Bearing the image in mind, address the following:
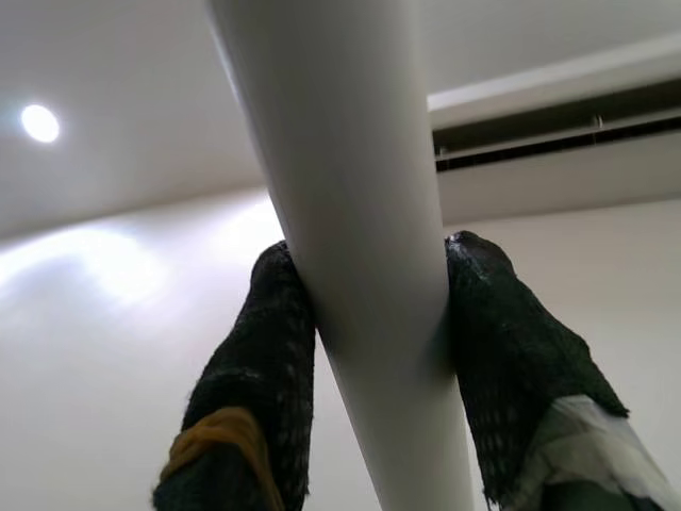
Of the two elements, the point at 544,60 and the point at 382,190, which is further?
the point at 544,60

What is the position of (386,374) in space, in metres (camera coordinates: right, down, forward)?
(0.009, 0.023, 0.081)

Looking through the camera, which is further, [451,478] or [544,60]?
[544,60]

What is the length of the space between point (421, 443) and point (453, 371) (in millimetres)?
19

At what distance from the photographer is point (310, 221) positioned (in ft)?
0.23

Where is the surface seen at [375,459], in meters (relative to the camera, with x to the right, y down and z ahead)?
(0.008, 0.047, 0.097)

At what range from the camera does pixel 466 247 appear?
83mm

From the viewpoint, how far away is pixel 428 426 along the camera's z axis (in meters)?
0.09

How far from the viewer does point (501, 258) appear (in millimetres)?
80

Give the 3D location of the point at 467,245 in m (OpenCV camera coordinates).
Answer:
(0.025, -0.001, 0.084)

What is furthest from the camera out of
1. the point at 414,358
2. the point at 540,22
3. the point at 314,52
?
the point at 540,22

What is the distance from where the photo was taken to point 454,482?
10.3cm

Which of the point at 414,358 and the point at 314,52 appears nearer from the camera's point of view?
the point at 314,52

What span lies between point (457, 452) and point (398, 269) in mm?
53

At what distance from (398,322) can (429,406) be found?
2.2cm

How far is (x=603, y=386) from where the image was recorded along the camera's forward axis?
6.5cm

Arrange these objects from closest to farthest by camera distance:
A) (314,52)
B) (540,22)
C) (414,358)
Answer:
(314,52) < (414,358) < (540,22)

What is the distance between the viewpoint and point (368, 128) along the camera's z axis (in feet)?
0.20

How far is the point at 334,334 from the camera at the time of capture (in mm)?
80

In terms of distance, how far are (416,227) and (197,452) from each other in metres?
0.05

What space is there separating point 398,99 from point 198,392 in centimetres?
5.4

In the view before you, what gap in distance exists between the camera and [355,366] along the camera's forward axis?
0.08 m
